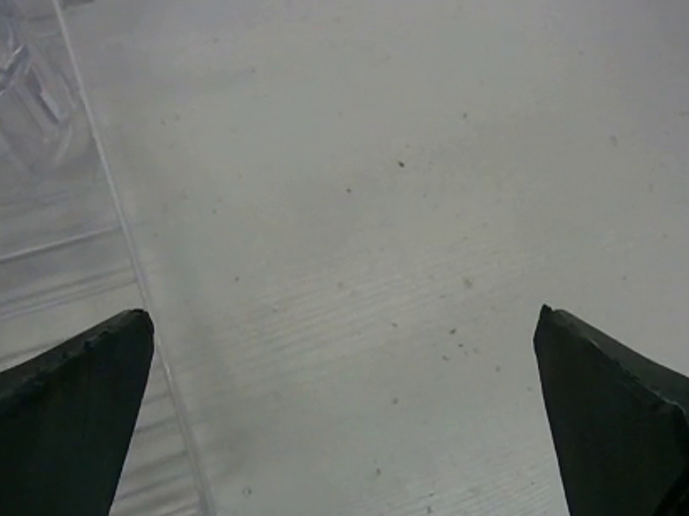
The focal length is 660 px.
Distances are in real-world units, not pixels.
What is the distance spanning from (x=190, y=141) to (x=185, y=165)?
1.4cm

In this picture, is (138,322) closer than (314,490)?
Yes

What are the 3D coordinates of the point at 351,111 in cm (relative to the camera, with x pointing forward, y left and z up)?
(38.5, -0.4, 8.7)

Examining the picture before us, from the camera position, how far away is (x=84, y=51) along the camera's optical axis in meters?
0.369

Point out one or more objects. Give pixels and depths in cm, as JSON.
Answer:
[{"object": "rack", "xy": [29, 262], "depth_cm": 33.2}]

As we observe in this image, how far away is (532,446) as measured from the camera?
345 mm

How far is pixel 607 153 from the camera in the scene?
0.406 metres

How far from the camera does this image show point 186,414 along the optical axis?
1.059 ft

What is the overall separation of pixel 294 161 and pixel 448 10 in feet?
0.491

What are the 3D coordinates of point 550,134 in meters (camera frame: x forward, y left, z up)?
(0.402, -0.129, 0.077)

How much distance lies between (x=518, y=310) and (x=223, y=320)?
0.533 ft

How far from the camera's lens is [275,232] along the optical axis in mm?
357

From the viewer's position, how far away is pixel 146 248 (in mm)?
343

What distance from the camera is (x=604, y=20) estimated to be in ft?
1.429

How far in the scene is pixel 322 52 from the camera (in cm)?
39.3

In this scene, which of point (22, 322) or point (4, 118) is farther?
point (22, 322)

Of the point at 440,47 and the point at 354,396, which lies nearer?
the point at 354,396

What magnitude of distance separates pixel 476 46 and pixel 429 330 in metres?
0.188
